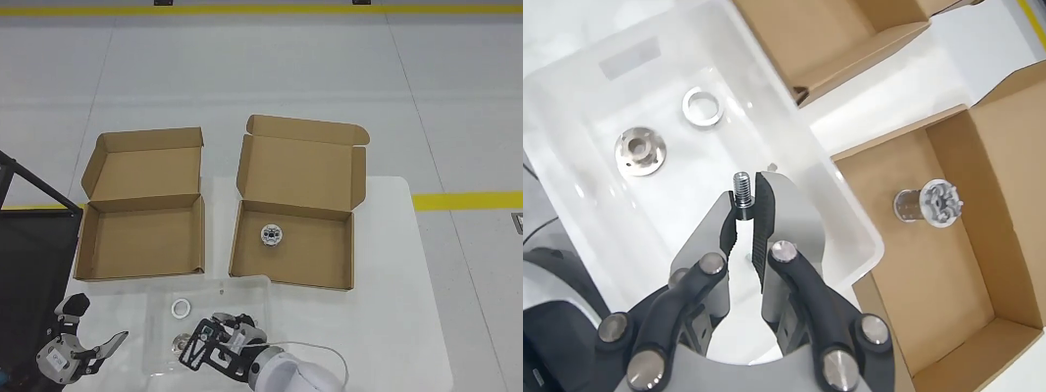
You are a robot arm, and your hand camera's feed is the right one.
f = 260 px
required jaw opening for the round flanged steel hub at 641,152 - 0.057m.
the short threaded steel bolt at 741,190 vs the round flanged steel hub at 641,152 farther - The round flanged steel hub.
